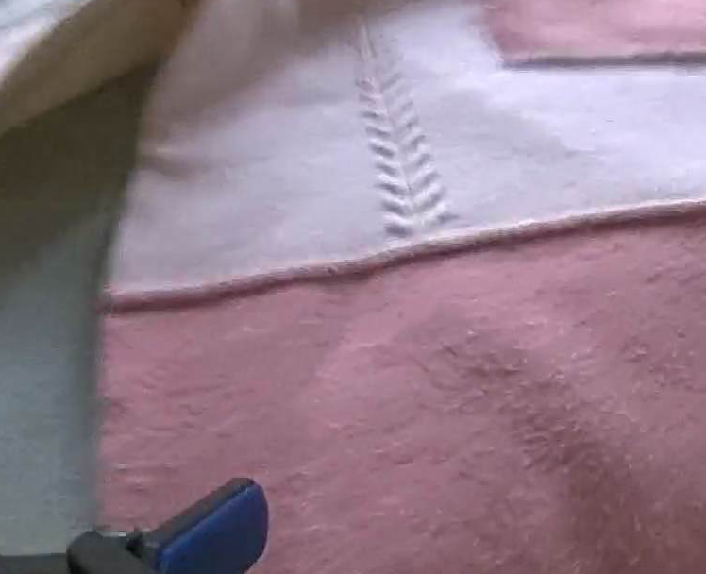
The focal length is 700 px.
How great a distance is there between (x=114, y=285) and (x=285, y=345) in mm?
64

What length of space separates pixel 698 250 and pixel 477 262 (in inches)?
3.03

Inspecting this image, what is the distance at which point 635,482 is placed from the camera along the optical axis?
0.17m

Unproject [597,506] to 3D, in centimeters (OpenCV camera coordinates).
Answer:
(6.2, 5.7, 16.8)

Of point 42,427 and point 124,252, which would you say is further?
point 124,252

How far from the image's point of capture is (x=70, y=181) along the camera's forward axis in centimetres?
26.7

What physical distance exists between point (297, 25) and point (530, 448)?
216mm

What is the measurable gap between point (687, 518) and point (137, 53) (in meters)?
0.27

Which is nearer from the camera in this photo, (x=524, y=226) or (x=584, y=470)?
(x=584, y=470)

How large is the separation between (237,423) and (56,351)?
0.237 feet

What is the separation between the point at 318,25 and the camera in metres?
0.31

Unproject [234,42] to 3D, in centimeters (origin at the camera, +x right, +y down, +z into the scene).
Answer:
(-5.1, -9.9, 27.5)

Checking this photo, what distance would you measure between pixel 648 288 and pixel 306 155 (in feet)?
0.43

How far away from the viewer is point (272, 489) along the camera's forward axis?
7.02 inches

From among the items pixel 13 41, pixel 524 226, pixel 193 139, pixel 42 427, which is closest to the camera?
pixel 42 427

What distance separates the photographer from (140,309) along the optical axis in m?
0.22

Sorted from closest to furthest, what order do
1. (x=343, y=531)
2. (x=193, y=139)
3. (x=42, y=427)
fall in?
(x=343, y=531) < (x=42, y=427) < (x=193, y=139)

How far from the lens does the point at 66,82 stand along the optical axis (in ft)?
0.90

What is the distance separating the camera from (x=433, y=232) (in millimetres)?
227

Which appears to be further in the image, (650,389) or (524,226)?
(524,226)

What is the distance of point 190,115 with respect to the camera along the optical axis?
0.27m

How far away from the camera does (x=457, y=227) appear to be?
0.23 m

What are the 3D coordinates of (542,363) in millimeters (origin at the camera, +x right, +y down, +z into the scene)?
(53, 22, 194)
